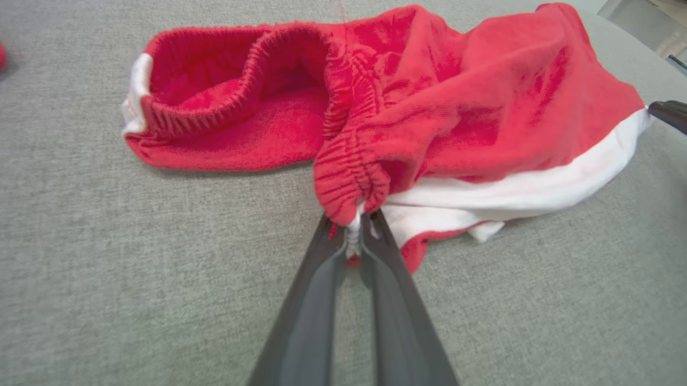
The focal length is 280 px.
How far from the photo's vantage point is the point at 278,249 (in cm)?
11.0

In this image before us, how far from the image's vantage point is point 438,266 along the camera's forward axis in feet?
0.402

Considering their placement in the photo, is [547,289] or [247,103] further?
[547,289]

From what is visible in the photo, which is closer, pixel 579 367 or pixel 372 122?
pixel 372 122

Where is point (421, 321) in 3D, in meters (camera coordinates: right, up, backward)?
(0.017, -0.028, -0.061)

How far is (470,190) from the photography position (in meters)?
0.120

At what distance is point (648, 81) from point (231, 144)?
1.422 ft

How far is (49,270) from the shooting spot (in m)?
0.090

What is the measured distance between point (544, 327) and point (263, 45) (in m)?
0.165

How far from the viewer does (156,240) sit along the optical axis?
0.102m

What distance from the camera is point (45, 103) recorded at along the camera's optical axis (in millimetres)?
118

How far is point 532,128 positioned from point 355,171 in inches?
3.51

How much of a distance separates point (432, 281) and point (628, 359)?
105 millimetres

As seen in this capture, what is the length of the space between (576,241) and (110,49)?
0.875 feet

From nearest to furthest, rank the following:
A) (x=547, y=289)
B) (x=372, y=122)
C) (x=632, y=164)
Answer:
(x=372, y=122) → (x=547, y=289) → (x=632, y=164)

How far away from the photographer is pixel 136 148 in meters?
0.107

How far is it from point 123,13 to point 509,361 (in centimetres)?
26.9

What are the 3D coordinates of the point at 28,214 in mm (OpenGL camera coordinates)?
(-112, -8, -96)

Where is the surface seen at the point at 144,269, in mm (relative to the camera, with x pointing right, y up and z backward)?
(-69, -27, -97)

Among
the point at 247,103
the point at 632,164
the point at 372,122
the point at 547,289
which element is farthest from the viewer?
the point at 632,164

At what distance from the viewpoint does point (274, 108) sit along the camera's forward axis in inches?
4.93

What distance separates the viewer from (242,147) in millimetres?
121

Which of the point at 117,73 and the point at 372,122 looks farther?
the point at 117,73
